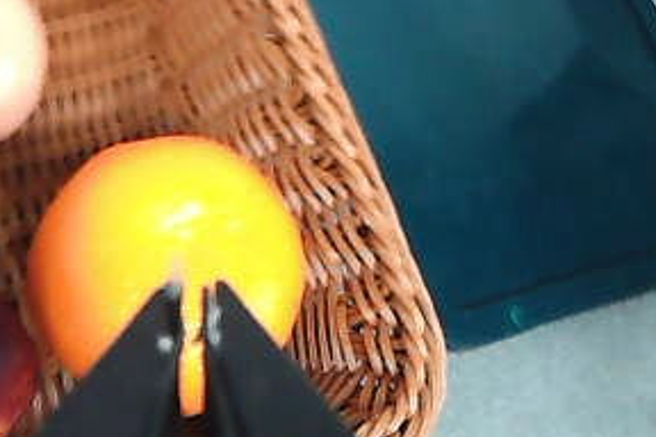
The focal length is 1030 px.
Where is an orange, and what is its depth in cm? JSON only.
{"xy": [160, 210], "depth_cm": 27.8}
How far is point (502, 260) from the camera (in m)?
0.375
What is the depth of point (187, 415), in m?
0.114
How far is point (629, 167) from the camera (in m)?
0.407
